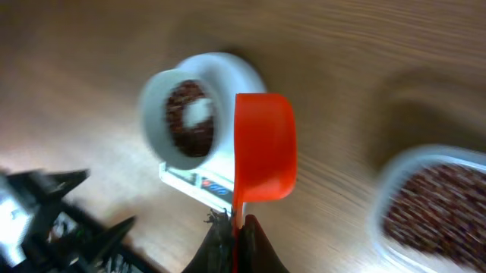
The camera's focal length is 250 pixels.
whats the distance gripper tips -> the small white bowl at <165, 80>
Use centimetres. Round it. Say it as you would aloud.
twenty-five centimetres
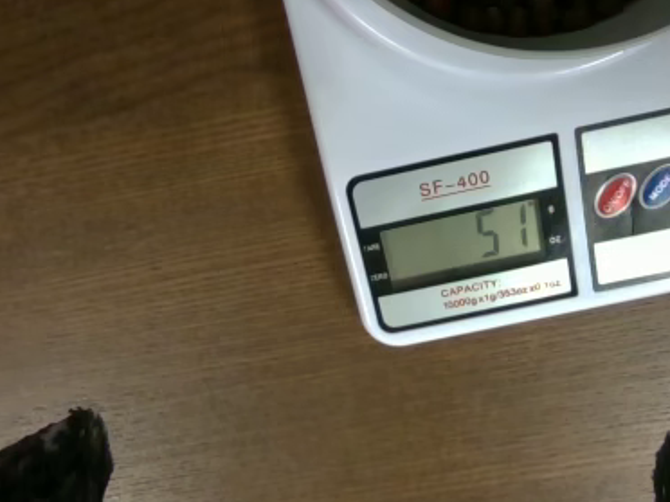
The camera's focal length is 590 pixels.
whats the distance gripper tips -> the white scale at <579, 184>
Use centimetres. Round it. Say it as you would aloud.
twelve centimetres
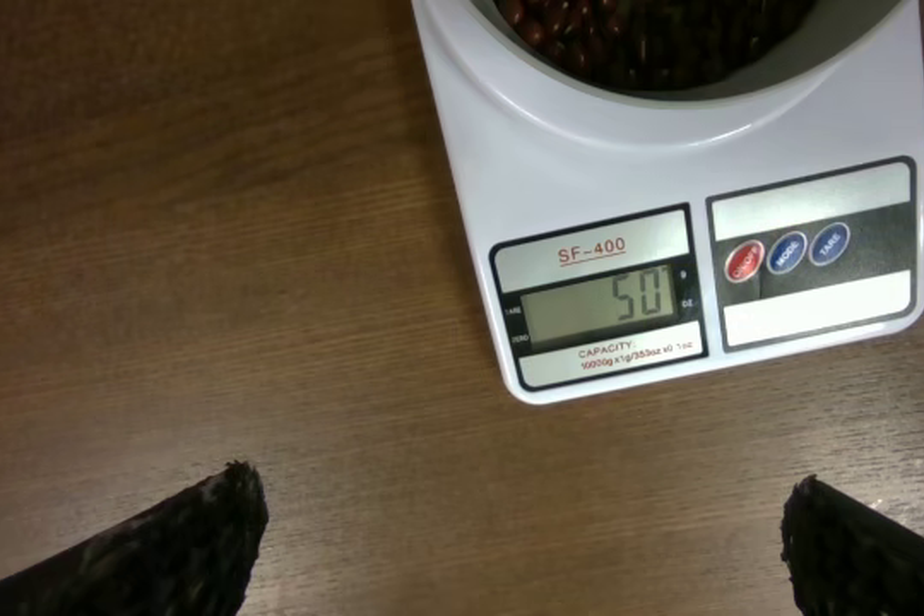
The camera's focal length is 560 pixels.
whats the distance gripper tips -> the scale at <698, 219>
Use centimetres. Round it. Say it as you would aloud.
twelve centimetres
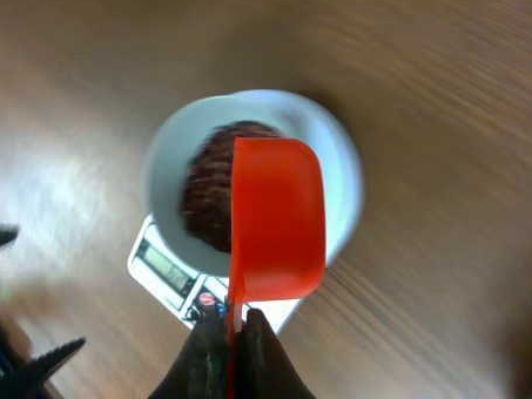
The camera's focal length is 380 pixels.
whats the distance gripper tips -> the white bowl at <213, 112>
Use centimetres. Round it. Say it as you would aloud.
twenty centimetres
